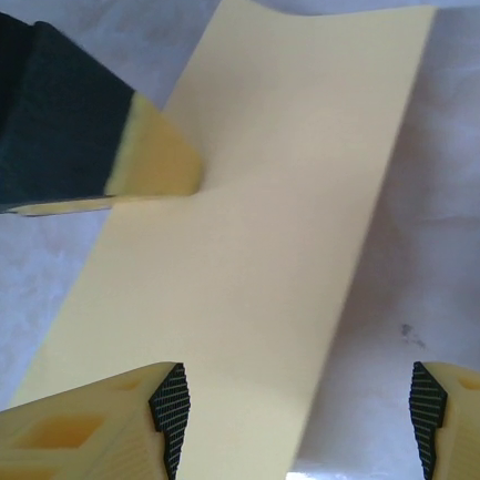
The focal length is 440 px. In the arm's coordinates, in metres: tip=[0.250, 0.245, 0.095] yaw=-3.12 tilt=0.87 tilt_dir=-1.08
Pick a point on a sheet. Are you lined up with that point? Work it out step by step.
Sheet: at (275, 192)
Spot straight below the gripper: (405, 369)
Error right in the image ≈ -0.036 m
Error up in the image ≈ 0.067 m
Image right, in the arm's axes = (cos(yaw), sin(yaw)) = (cos(-3.12), sin(-3.12)) = (-1.000, -0.022)
Image up, in the arm's axes = (-sin(yaw), cos(yaw)) = (0.022, -1.000)
Move = error right · image right + error up · image up = -0.036 · (-1.000, -0.022) + 0.067 · (0.022, -1.000) = (0.037, -0.066) m
Goal = tip + move = (0.250, 0.245) + (0.037, -0.066) = (0.287, 0.179) m
Distance to move = √(0.037² + (-0.066)²) = 0.076 m
Lined up (within 0.02 m)? 0.076 ≥ 0.02, so no
